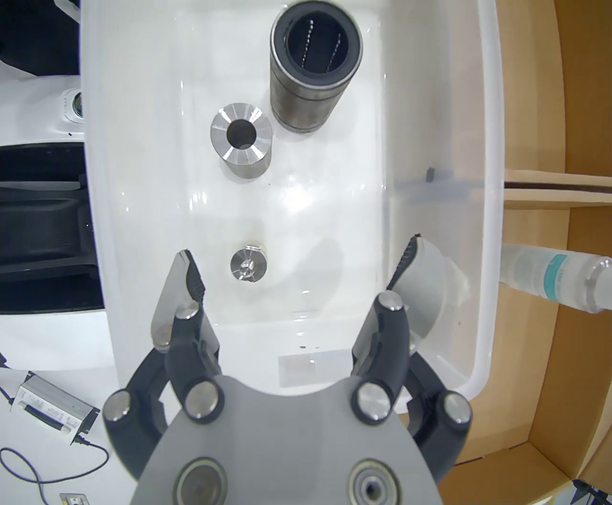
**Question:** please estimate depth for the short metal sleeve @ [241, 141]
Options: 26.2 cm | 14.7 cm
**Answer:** 14.7 cm

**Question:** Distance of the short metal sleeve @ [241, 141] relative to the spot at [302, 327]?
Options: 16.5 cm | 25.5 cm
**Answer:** 16.5 cm

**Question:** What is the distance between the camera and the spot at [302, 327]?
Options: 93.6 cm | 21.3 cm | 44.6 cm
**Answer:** 21.3 cm

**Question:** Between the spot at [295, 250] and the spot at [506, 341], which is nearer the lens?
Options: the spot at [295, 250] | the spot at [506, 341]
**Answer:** the spot at [295, 250]

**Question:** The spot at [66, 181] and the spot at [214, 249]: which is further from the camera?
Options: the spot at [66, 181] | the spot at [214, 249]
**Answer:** the spot at [66, 181]

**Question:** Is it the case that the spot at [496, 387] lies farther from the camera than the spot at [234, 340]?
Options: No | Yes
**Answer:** Yes

